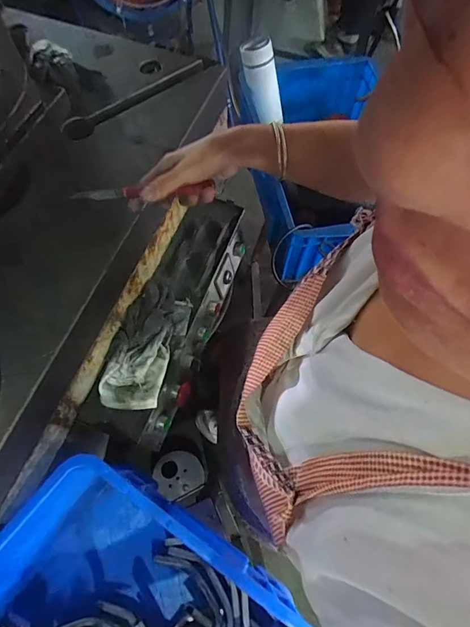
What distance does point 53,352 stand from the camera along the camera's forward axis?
41.5 cm

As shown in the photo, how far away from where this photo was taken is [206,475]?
1172mm

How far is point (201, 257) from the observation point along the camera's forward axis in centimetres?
63.0

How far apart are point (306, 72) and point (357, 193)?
0.48m

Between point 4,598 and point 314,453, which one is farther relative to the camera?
point 4,598

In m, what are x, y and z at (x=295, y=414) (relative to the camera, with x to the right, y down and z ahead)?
(0.038, 0.064, 0.244)

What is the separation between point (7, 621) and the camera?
1.699ft

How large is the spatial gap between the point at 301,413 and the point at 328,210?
0.57 m

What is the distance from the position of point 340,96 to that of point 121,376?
77.9cm

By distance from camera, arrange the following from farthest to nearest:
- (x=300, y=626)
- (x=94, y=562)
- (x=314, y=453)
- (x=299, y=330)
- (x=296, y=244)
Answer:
(x=296, y=244), (x=94, y=562), (x=300, y=626), (x=299, y=330), (x=314, y=453)

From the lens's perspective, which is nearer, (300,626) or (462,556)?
(462,556)

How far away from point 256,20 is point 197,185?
137.5 cm

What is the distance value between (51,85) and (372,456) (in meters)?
0.63

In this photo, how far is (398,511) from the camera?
161mm

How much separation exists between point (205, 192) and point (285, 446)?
12.05 inches

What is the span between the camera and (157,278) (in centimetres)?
60.3

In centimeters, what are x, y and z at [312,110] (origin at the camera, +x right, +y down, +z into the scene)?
(17.7, -46.3, 88.1)

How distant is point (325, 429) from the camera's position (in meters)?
0.22

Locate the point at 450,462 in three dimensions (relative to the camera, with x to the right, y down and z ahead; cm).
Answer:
(8.2, 5.7, 14.7)

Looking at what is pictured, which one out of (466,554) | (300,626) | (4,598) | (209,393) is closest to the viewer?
(466,554)

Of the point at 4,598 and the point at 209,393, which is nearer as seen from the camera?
the point at 4,598

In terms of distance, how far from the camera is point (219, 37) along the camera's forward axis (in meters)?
1.20

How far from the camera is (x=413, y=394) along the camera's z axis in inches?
6.43
